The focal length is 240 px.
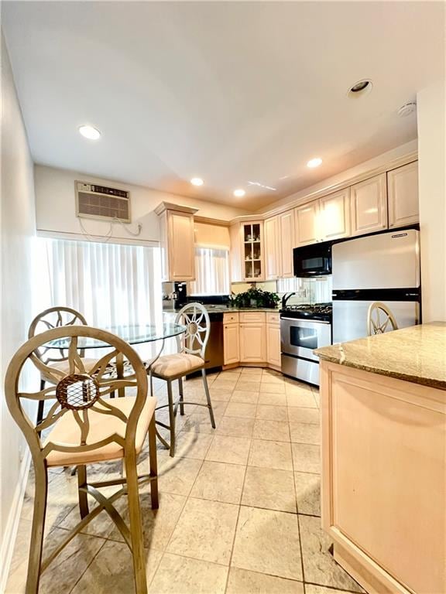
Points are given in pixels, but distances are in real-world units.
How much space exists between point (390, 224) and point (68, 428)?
10.0 ft

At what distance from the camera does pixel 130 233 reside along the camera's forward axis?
132 inches

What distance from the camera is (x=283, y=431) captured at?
1.99 m

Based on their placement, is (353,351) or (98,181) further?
(98,181)

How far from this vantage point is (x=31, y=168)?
8.36 ft

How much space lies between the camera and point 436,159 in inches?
70.9

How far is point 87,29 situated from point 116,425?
2147 mm

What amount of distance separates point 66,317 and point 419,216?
3.78 metres

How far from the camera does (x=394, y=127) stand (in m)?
2.26

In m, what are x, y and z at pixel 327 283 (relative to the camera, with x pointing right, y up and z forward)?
(1.47, 0.19, 3.35)

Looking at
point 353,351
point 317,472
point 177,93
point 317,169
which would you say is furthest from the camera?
point 317,169

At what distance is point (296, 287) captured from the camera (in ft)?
12.4

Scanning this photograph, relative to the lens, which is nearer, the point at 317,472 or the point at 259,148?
the point at 317,472

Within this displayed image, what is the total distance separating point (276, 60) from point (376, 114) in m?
1.13

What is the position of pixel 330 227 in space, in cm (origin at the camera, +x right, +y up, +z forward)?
(135, 88, 297)

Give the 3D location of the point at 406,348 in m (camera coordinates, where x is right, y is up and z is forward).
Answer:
(0.80, -0.23, 1.04)

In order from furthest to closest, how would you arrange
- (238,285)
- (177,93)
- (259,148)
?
(238,285), (259,148), (177,93)

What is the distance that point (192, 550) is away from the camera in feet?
3.53

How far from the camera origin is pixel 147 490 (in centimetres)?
144

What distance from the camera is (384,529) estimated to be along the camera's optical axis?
0.83 m

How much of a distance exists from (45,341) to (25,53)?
1918 mm

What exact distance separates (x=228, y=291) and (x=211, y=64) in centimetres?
306
